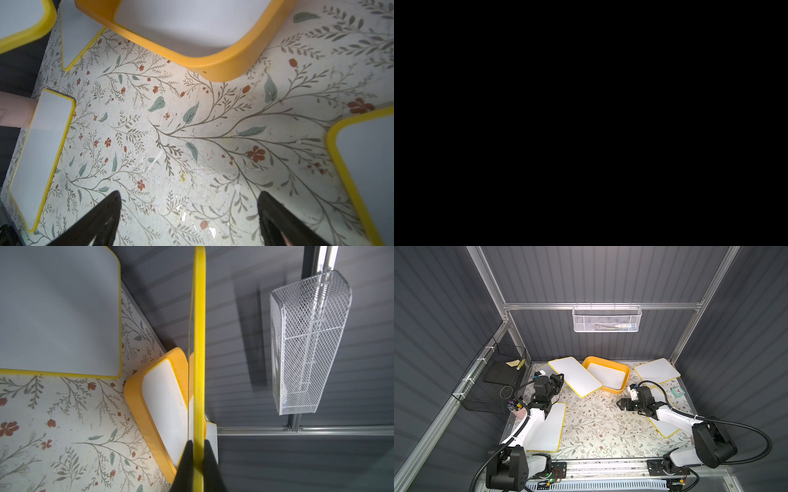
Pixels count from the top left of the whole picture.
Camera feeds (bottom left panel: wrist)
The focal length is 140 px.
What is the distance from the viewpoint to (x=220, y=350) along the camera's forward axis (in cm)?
50.8

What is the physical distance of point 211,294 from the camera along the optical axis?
1.266 ft

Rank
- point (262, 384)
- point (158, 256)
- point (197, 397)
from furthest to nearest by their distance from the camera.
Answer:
point (262, 384) > point (158, 256) > point (197, 397)

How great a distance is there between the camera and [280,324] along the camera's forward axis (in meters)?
0.28

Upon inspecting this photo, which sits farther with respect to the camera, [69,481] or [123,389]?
[123,389]

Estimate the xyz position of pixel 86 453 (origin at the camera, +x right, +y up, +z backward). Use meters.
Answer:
(-0.190, -0.136, -0.236)

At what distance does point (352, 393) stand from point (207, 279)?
68.9cm

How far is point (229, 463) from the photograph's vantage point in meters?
0.80

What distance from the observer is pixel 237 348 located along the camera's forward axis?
49.1 centimetres

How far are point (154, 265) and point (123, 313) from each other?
0.14m

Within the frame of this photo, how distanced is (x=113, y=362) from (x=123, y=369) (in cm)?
3.0

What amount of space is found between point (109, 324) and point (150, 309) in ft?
0.55

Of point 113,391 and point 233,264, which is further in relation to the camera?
point 233,264

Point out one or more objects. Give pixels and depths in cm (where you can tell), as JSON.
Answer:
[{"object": "storage box", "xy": [139, 399], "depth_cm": 27.9}, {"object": "held whiteboard", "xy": [199, 331]}]

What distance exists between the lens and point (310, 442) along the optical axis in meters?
0.72

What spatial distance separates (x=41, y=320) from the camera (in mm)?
209

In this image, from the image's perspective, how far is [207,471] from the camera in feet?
0.22

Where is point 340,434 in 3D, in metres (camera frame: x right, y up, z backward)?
(0.730, -0.315, -0.701)
